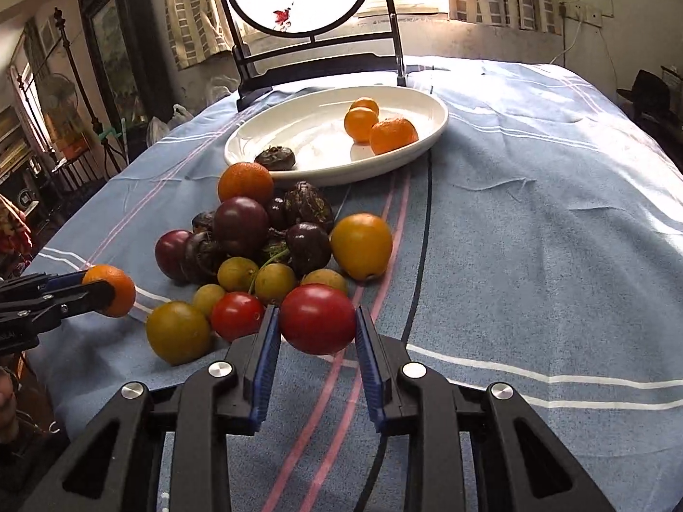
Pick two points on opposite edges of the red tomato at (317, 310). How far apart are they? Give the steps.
True size ≈ 3.0 cm
Opposite edges: (317, 283), (317, 355)
Size in pixels = 355 - 283 = 72 px
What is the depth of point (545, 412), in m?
0.09
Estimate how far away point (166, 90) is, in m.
1.41
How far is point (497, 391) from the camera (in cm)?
6.3
